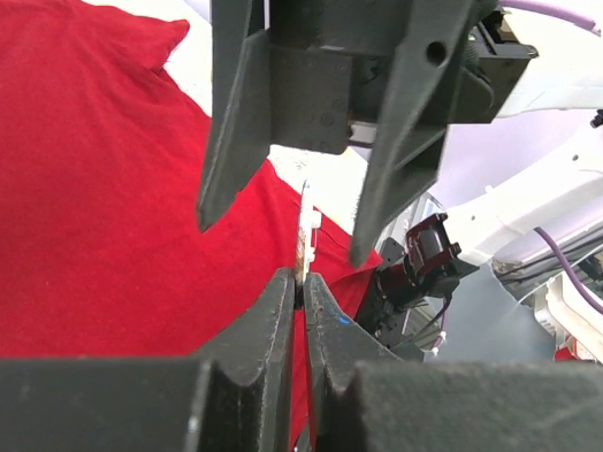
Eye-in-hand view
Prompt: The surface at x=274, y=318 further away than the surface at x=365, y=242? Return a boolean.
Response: False

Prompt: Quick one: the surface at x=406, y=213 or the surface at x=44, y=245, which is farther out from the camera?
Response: The surface at x=406, y=213.

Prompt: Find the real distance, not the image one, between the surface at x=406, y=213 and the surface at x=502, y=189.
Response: About 30.2 cm.

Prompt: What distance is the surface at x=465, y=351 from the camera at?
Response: About 68.3 cm.

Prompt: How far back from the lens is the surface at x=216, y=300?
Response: About 48.5 cm.

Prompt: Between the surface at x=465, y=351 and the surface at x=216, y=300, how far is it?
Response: About 40.9 cm.

